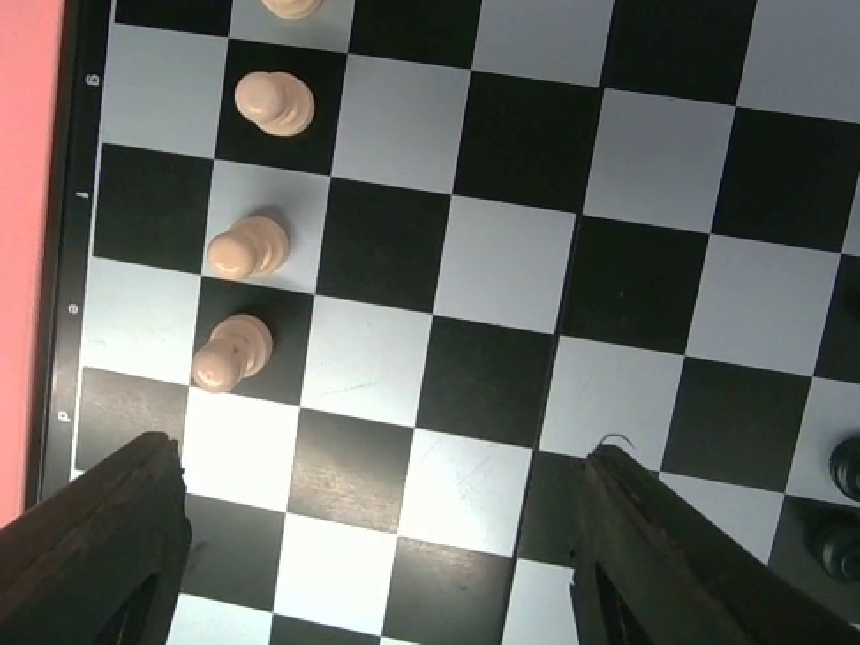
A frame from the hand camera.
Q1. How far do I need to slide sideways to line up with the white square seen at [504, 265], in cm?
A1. 3.0 cm right

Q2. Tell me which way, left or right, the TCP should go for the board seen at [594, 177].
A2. right

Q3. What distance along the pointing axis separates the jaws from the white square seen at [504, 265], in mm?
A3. 86 mm

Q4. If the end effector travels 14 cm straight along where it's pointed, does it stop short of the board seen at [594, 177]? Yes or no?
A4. no

